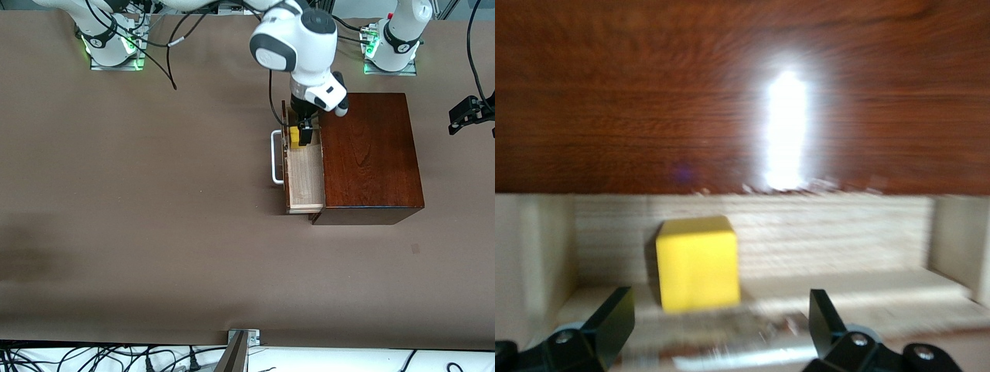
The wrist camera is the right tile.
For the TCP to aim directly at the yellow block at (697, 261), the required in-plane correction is 0.019 metres to the left and 0.010 metres up.
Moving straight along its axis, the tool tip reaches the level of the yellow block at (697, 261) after 0.026 metres.
